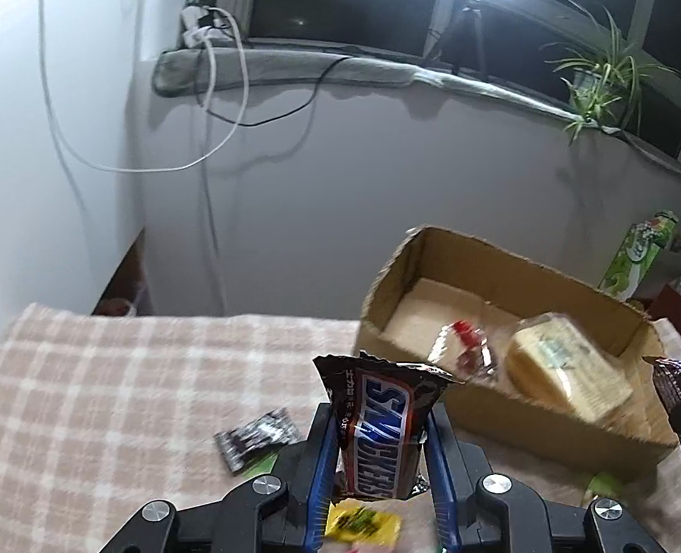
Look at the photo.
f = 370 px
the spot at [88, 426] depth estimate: 19.7 cm
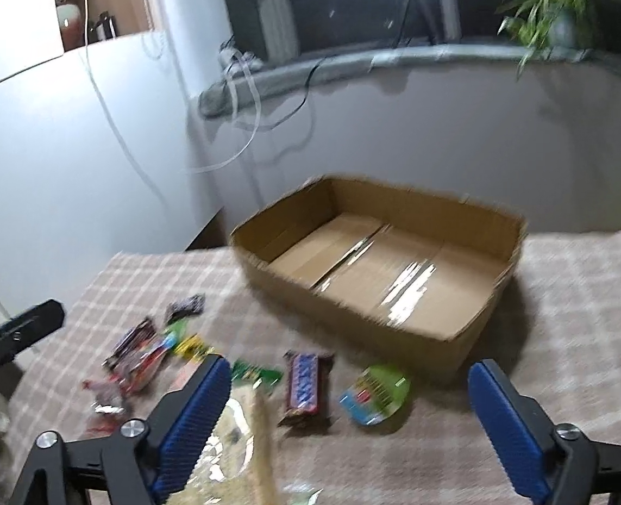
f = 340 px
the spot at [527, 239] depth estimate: 32.3 cm
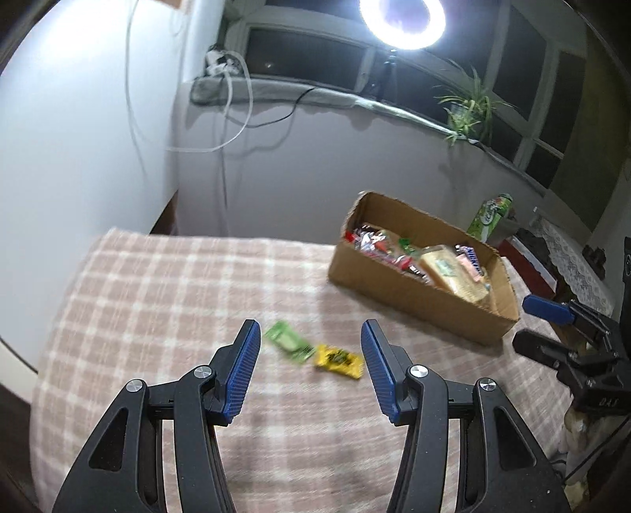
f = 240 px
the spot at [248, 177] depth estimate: 63.5 cm
